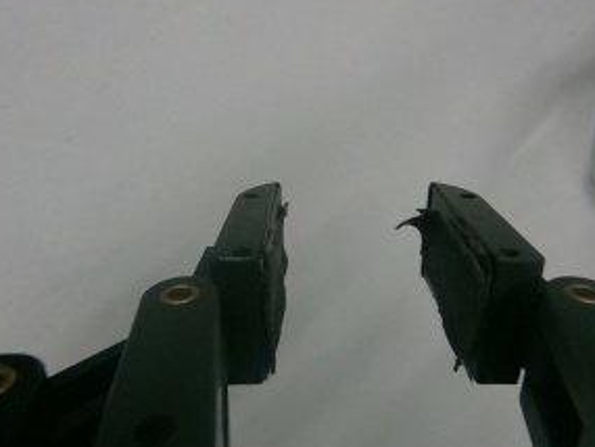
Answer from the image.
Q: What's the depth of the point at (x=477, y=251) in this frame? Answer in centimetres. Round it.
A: Roughly 8 centimetres.
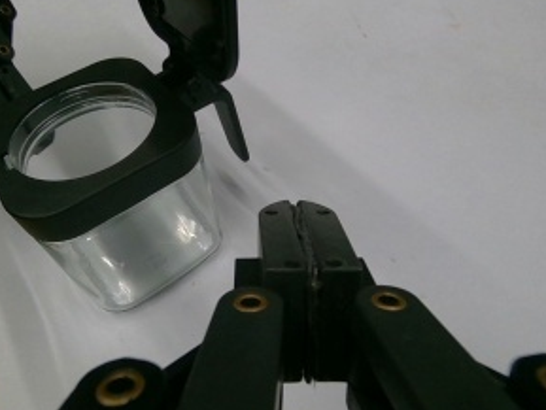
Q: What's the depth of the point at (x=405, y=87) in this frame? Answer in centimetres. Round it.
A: Roughly 29 centimetres.
